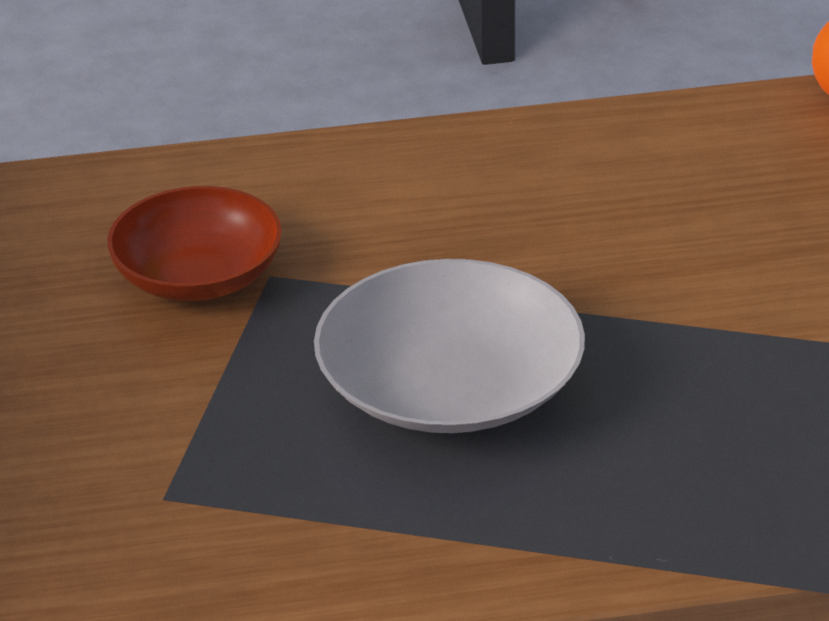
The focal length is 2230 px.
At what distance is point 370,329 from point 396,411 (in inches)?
2.88

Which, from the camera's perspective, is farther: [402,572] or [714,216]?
[714,216]

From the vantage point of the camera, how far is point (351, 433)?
4.349ft

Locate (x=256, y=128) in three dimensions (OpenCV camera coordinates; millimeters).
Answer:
(-234, -269, 3293)

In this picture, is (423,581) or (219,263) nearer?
(423,581)

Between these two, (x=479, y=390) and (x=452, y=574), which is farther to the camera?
(x=479, y=390)

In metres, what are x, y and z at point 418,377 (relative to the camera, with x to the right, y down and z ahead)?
(0.002, 0.041, 1.360)

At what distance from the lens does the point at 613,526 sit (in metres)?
1.255

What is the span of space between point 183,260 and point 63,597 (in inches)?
12.21

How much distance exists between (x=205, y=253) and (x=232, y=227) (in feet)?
0.088

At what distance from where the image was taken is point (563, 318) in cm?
136.5

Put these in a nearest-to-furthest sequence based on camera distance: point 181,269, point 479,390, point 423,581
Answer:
point 423,581
point 479,390
point 181,269

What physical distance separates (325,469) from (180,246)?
245 millimetres

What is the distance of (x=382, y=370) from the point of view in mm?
1366

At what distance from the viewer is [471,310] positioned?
55.12 inches

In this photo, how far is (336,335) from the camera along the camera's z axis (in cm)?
136.4

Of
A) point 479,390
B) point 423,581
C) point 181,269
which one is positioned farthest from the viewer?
point 181,269

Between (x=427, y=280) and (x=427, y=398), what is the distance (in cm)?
9.5

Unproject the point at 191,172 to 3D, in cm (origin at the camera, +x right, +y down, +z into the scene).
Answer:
(-15.5, -9.6, 155.4)

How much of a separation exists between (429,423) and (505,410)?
2.73 inches

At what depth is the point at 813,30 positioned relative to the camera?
3.479m

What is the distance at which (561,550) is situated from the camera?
1.241 metres

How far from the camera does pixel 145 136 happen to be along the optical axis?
10.766ft
